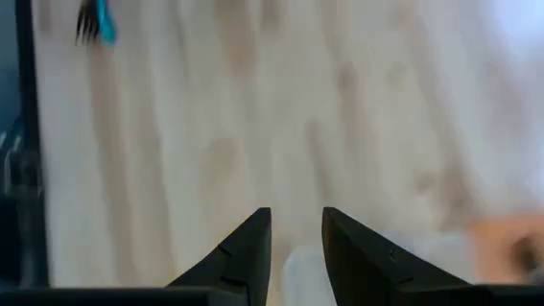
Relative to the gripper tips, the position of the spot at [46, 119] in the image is higher.
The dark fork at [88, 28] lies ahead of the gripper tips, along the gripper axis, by 337 mm.
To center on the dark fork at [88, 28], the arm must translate left.
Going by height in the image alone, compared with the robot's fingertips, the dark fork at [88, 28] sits higher.
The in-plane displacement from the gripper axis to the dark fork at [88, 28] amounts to 247 mm left and 87 mm up.
